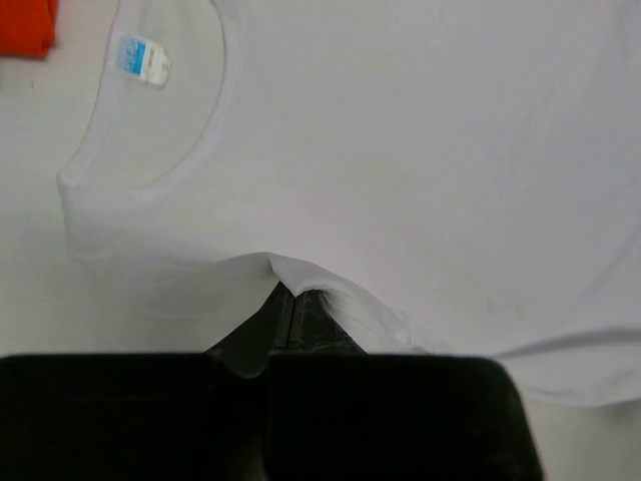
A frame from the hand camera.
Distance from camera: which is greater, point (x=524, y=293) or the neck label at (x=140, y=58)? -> point (x=524, y=293)
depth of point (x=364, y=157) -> about 11.9 inches
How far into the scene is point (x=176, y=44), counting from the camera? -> about 10.3 inches
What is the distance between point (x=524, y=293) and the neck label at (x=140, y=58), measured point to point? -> about 14.2 inches
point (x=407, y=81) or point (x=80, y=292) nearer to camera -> point (x=80, y=292)
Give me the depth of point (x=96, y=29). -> about 9.8 inches
